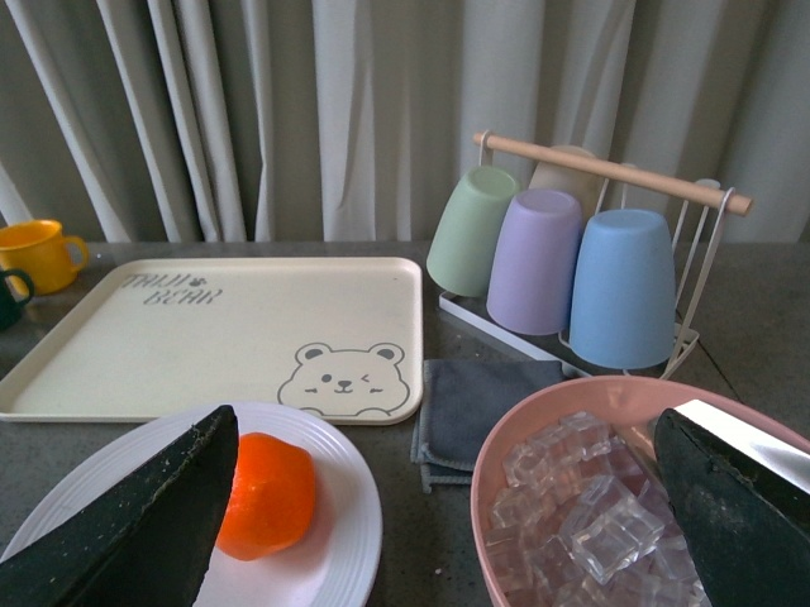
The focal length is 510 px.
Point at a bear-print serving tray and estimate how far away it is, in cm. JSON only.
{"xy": [317, 335], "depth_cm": 51.5}
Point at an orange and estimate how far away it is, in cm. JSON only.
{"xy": [271, 505], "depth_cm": 28.1}
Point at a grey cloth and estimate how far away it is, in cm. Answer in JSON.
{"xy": [468, 392], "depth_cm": 42.8}
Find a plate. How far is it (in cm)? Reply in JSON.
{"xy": [327, 569], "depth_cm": 29.2}
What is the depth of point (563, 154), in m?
0.440
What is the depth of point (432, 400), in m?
0.421
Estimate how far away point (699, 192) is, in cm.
37.2
